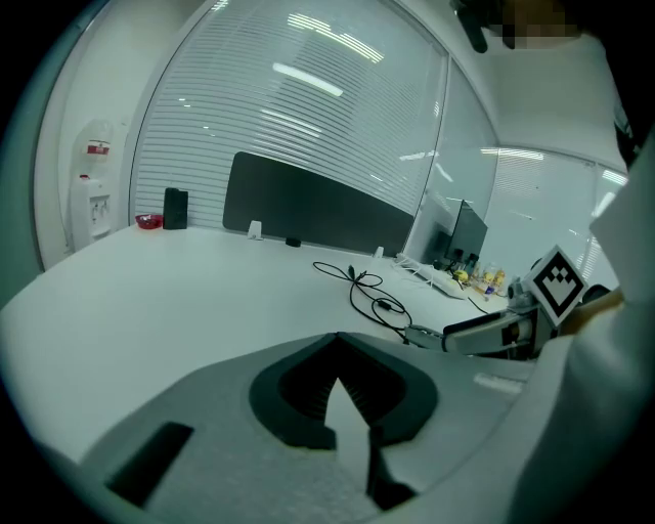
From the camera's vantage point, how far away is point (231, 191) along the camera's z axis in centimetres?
38.8

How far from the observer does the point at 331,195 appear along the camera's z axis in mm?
513

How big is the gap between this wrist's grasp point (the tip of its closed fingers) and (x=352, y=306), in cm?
17.0

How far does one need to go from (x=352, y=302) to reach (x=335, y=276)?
0.341 ft

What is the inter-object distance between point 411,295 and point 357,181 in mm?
451

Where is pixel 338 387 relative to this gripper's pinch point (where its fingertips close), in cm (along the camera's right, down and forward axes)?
(0.1, 7.9, 2.2)

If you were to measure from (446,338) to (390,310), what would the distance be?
0.466 ft

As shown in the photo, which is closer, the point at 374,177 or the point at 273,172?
the point at 273,172

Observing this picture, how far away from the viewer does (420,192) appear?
71.2 cm

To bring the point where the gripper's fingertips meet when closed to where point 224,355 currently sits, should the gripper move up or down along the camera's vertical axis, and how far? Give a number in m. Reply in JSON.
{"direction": "down", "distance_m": 0.041}

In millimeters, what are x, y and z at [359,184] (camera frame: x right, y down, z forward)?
(118, -293, 567)

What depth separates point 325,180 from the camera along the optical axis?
0.48 meters

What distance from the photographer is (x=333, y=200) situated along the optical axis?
1.710 feet

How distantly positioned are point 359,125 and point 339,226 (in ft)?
1.32

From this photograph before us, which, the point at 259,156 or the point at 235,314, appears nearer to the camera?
the point at 235,314

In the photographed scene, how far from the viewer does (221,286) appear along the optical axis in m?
0.21

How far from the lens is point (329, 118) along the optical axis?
1.385ft

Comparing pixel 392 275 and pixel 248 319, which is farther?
pixel 392 275

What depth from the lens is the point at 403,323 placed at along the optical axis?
10.25 inches

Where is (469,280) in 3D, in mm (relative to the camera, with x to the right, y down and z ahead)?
(939, 147, 826)

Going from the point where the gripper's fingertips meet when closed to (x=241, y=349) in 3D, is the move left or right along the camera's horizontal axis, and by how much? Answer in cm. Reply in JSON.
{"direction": "left", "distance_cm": 9.9}

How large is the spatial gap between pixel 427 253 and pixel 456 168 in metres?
0.62

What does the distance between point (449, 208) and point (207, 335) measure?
128.9 centimetres

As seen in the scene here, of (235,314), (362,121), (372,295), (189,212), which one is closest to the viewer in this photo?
(235,314)

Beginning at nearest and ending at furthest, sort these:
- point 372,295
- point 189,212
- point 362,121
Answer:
point 372,295 → point 189,212 → point 362,121

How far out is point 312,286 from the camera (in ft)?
0.99

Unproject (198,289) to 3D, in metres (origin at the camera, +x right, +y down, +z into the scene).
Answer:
(-0.193, 0.044, 0.183)
